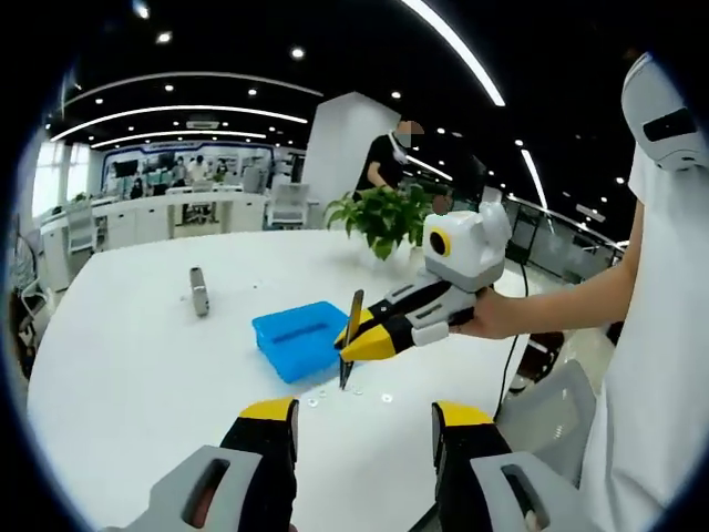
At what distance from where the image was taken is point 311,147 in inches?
129.60

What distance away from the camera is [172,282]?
472 mm

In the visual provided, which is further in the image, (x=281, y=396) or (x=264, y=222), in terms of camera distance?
(x=264, y=222)

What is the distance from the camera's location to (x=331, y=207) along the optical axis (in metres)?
0.807

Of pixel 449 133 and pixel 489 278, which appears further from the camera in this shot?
pixel 449 133

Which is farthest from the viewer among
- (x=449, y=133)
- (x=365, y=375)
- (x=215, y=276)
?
(x=449, y=133)

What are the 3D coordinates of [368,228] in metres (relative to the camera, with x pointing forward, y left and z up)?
(0.769, -0.003, 0.201)

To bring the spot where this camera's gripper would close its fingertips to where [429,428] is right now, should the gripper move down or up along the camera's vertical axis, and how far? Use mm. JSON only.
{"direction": "down", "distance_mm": 147}

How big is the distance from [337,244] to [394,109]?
3386 millimetres

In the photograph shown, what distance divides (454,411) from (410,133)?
1.830 m

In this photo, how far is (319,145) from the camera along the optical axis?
3.143 m

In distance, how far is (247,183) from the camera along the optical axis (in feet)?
9.221

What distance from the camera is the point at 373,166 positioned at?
151.1 centimetres

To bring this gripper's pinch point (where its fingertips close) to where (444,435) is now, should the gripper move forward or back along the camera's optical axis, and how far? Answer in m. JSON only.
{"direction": "back", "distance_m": 0.041}

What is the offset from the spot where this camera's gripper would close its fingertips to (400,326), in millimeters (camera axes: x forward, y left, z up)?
(83, -25, 26)

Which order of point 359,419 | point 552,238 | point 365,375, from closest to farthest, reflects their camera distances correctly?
point 359,419, point 365,375, point 552,238

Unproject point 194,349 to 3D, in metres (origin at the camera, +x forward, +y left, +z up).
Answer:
(0.316, 0.301, -0.105)

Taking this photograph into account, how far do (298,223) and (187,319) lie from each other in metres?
2.670

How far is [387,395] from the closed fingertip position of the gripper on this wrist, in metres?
0.257

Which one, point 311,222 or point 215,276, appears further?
point 311,222

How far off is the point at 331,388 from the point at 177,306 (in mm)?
392

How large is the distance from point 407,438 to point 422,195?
0.711m

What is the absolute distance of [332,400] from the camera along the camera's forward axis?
0.314 metres

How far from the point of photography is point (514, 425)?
27.5 cm

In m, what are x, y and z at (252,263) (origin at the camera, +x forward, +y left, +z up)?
(0.691, 0.374, 0.083)

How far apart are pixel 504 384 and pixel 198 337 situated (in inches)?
23.68

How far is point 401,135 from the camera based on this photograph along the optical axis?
145.8 centimetres
